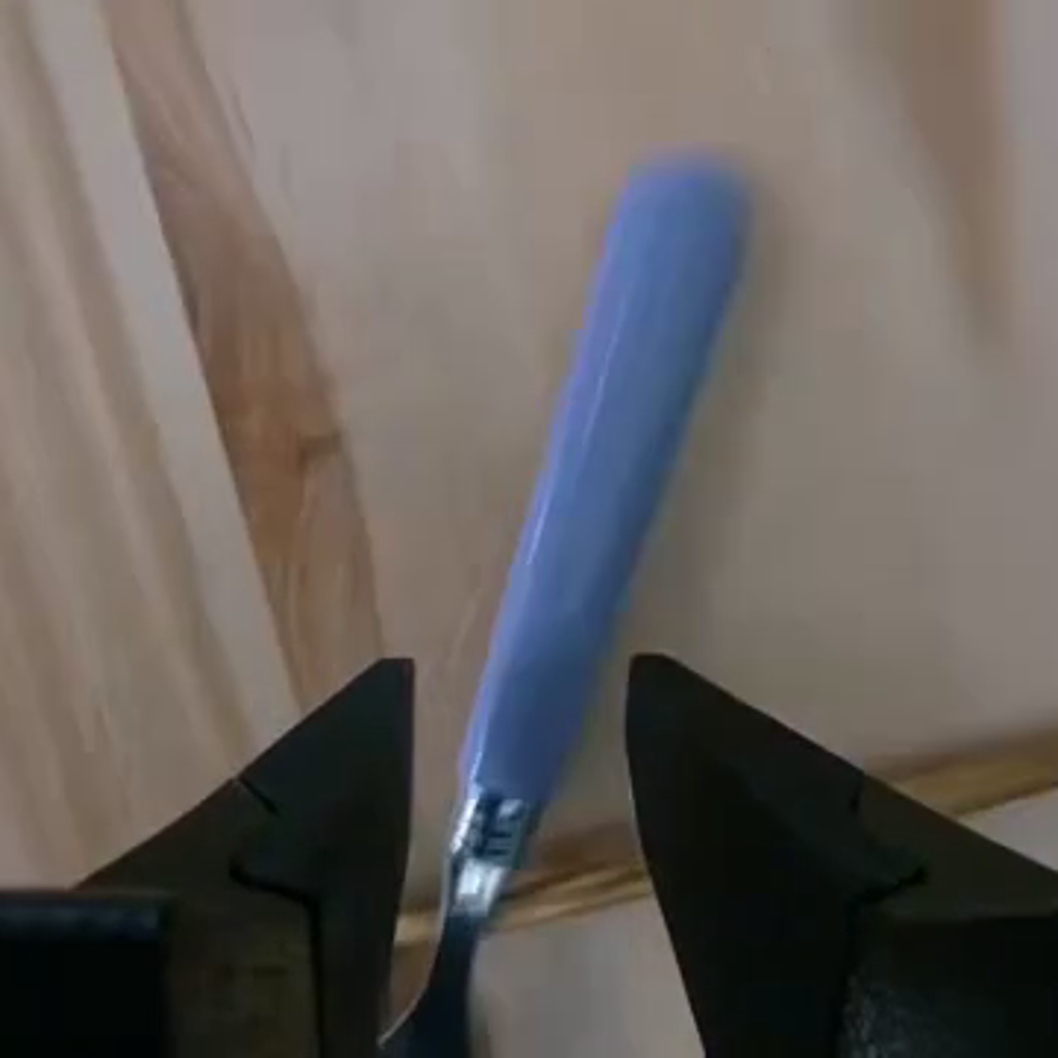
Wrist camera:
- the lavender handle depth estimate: 11.9cm.
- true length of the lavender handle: 8.4cm.
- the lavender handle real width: 1.5cm.
